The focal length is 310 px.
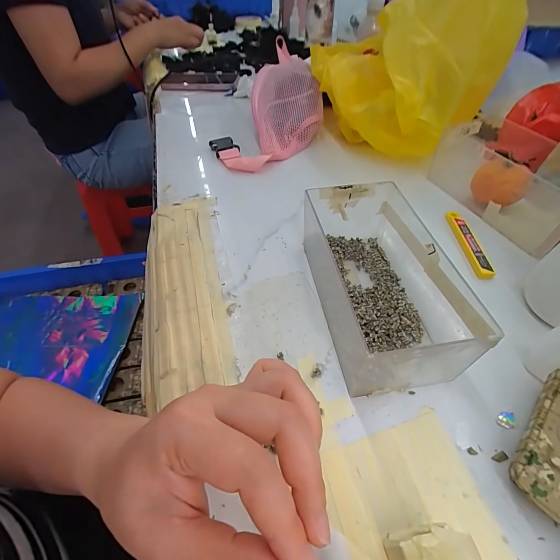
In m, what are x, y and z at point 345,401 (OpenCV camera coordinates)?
(0.049, 0.092, 0.235)

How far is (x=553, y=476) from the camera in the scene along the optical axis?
18.4 centimetres

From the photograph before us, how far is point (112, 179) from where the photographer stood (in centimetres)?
87.3

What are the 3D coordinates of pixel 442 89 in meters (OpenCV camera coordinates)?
(0.204, -0.238, 0.391)

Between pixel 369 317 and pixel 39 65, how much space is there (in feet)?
2.835

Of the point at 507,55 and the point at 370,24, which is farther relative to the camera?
the point at 370,24

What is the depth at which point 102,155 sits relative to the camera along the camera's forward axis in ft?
2.753

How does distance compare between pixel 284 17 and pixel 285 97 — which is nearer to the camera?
pixel 285 97

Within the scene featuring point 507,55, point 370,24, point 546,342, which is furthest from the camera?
point 370,24

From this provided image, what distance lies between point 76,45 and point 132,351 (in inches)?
24.28

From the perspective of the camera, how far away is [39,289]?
0.650 meters

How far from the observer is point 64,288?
0.654 metres

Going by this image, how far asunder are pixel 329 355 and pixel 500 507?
0.140 meters

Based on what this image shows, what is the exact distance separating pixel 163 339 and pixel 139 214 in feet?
4.061

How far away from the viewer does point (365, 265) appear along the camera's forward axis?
1.056 feet

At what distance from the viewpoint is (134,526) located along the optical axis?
0.132 meters

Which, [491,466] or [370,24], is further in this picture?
[370,24]

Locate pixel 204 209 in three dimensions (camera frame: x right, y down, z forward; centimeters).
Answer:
(-9.5, -8.9, 39.3)

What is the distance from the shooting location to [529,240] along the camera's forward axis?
33.9 cm

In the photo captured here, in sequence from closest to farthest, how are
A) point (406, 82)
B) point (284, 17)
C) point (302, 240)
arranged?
point (302, 240)
point (406, 82)
point (284, 17)

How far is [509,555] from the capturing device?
0.586 feet

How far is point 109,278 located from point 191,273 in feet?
1.469

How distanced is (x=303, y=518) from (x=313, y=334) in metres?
0.159
